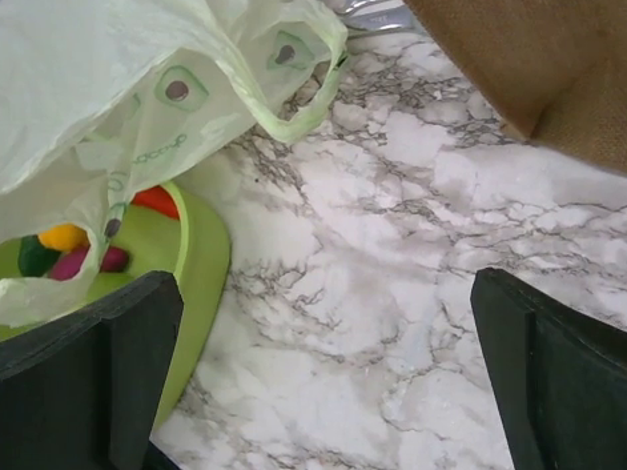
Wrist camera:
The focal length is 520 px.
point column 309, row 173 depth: 47 cm.
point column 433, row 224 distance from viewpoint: 40 cm.
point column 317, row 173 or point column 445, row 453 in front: Point column 445, row 453.
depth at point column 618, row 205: 32 cm.
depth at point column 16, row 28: 49 cm.
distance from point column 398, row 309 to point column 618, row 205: 17 cm.
